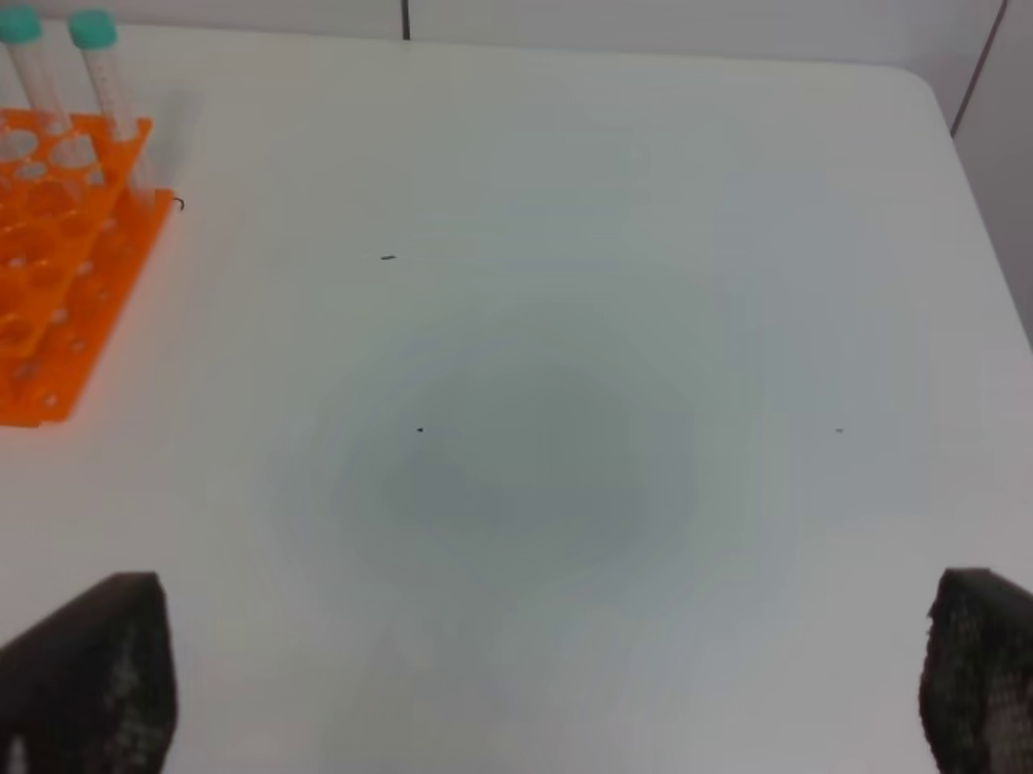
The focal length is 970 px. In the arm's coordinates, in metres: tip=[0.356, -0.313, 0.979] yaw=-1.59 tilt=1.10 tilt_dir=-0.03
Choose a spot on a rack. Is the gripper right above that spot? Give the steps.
Rack: at (49, 274)
Where the gripper would land: below the image
Offset right in the image: about -0.219 m
Offset up in the image: about 0.290 m
Image right, in the arm's axes = (cos(yaw), sin(yaw)) = (cos(-1.59), sin(-1.59)) = (-0.019, -1.000)
Image up, in the arm's axes = (-sin(yaw), cos(yaw)) = (1.000, -0.019)
Move = offset right * image right + offset up * image up = -0.219 * (-0.019, -1.000) + 0.290 * (1.000, -0.019) = (0.294, 0.213) m
New position = tip + move = (0.356, -0.313) + (0.294, 0.213) = (0.650, -0.100) m
Length of the move = sqrt(0.294^2 + 0.213^2) = 0.363 m
Lined up (within 0.02 m)? 0.363 >= 0.02, so no
